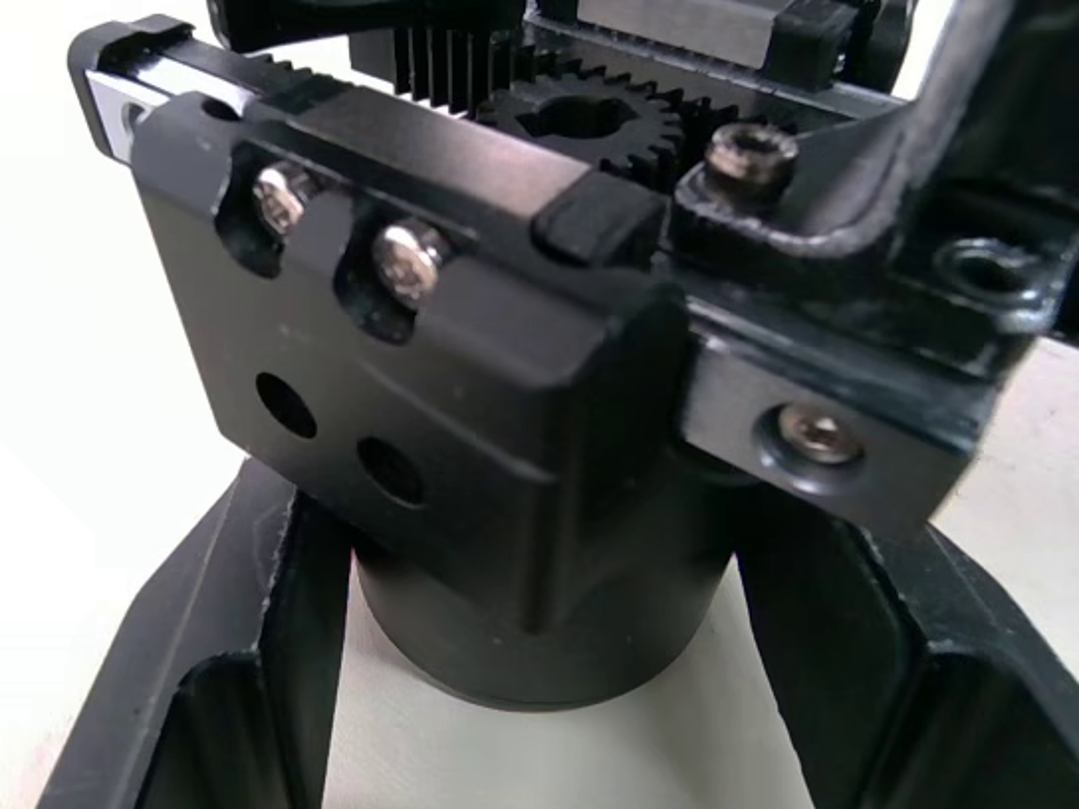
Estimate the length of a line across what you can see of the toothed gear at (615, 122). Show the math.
Real span ≈ 1.5 cm
Endpoints: (512, 84), (683, 148)
Span in the image = √((683 − 512)² + (148 − 84)²) = 183 px
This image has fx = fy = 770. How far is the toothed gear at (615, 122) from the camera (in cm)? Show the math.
Distance = focal length × real span ÷ span in the image = 770 × 1.5 ÷ 183 = 6.3 cm
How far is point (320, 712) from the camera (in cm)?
7.0
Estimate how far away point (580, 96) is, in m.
0.062
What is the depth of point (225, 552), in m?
0.064
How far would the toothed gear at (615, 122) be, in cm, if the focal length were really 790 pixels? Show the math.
Distance = focal length × real span ÷ span in the image = 790 × 1.5 ÷ 183 = 6.5 cm
